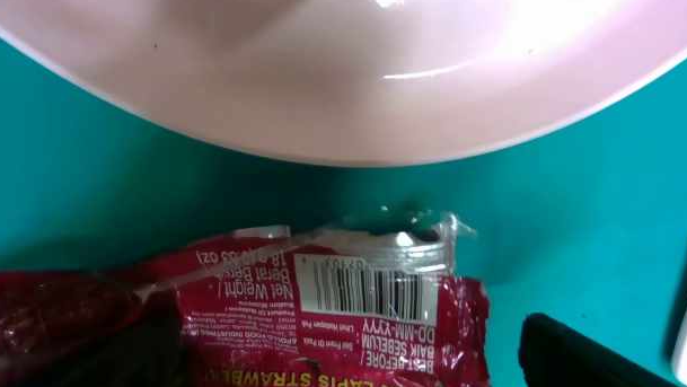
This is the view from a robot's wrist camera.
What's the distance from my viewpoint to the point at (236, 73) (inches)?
Close to 2.9 inches.
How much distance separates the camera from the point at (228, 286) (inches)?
It's about 3.5 inches away.
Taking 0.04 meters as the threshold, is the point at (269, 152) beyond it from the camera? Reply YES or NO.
YES
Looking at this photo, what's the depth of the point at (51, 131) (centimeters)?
About 8.5 centimeters from the camera.
